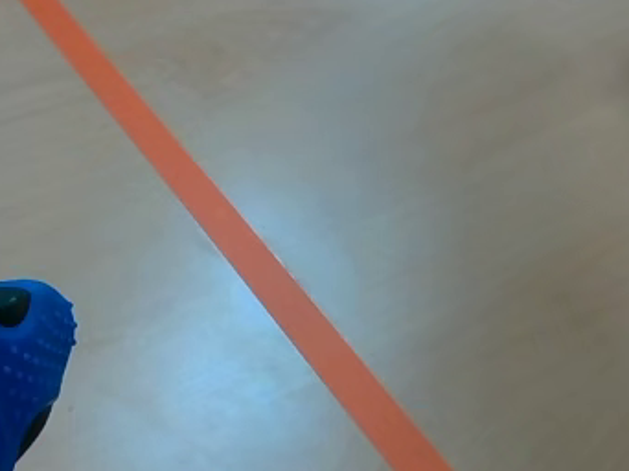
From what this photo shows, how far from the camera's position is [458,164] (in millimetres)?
366

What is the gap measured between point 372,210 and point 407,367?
0.081m

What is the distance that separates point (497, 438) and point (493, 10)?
276mm

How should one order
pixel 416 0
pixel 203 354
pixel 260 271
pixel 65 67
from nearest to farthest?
pixel 203 354 < pixel 260 271 < pixel 65 67 < pixel 416 0

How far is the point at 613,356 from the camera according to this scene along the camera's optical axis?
30.9 cm

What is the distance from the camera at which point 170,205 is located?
329 mm

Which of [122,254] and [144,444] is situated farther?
[122,254]

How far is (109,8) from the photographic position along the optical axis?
15.98 inches

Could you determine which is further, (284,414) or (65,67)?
(65,67)

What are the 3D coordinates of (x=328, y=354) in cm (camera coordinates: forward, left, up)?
(29.3, -0.5, -4.9)

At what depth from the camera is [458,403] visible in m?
0.287

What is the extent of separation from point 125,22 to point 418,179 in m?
0.183

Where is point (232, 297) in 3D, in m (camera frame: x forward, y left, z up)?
(0.304, 0.035, -0.026)

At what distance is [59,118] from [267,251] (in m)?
0.126

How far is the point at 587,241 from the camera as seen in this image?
0.346 metres

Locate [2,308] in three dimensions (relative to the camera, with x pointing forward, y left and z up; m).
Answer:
(0.093, 0.041, -0.010)

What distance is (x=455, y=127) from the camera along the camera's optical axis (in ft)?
1.251

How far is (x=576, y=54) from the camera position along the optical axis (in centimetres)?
43.2

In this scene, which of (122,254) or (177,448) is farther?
(122,254)

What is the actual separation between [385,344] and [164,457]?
0.100m

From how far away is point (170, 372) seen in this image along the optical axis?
28.0 centimetres

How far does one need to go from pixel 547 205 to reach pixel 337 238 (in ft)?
0.355

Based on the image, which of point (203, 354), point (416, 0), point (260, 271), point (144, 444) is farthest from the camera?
point (416, 0)
